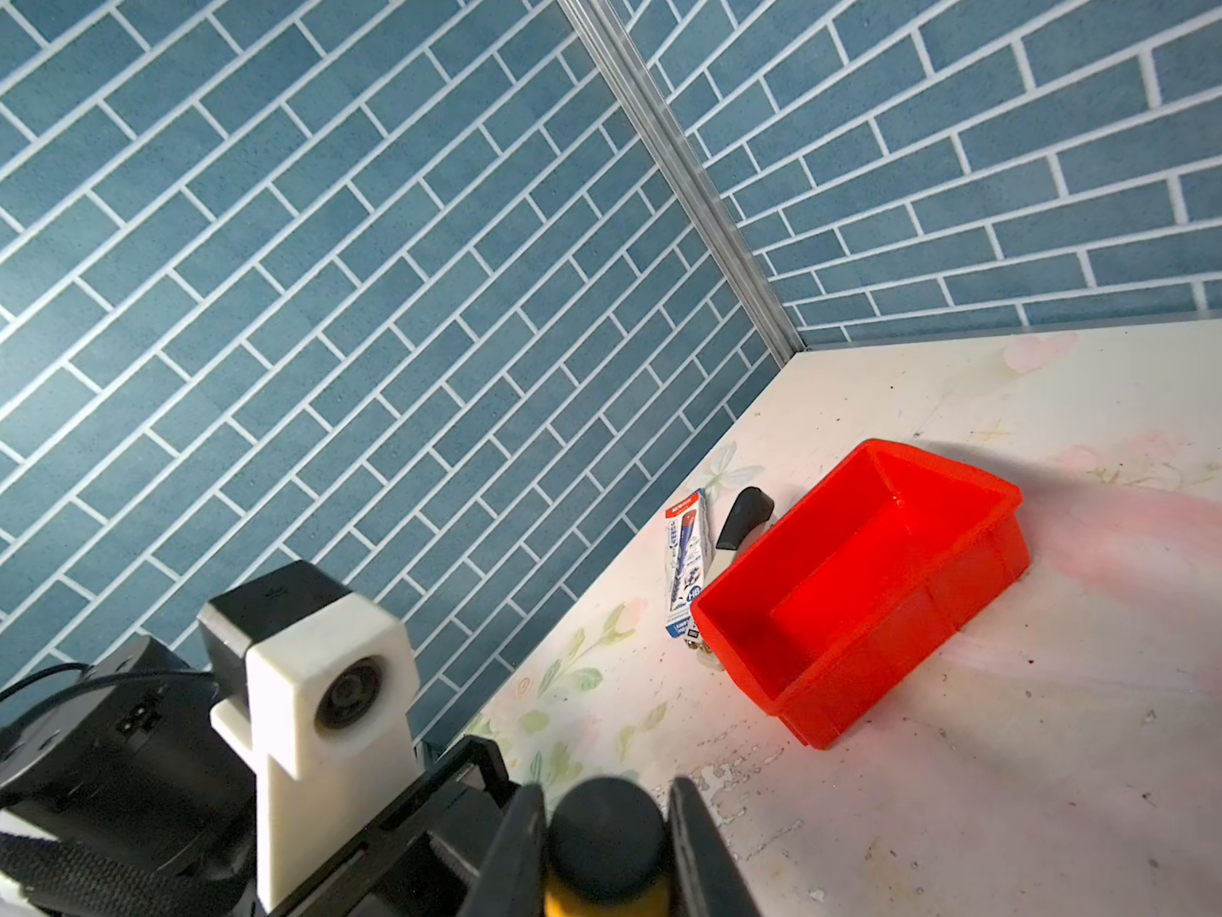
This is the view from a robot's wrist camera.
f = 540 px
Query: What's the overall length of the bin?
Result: 0.199 m
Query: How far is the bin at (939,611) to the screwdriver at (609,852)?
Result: 0.328 m
